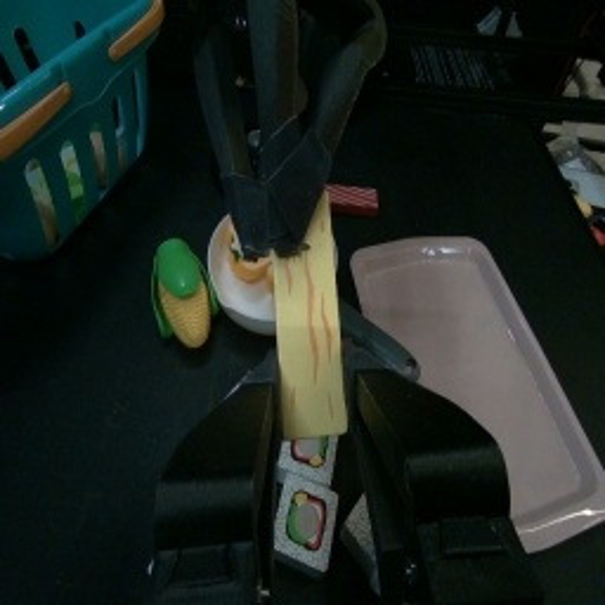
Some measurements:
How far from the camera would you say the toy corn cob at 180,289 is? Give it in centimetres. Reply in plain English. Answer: Relative to the camera, the toy corn cob at 180,289 sits at a depth of 32.6 centimetres.
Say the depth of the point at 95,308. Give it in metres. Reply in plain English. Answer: In camera coordinates, the point at 95,308 has a depth of 0.360 metres.
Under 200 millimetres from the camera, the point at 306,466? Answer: nope
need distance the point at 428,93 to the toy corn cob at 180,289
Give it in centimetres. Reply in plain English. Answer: Measured in 3D, the distance from the point at 428,93 to the toy corn cob at 180,289 is 45.5 centimetres.
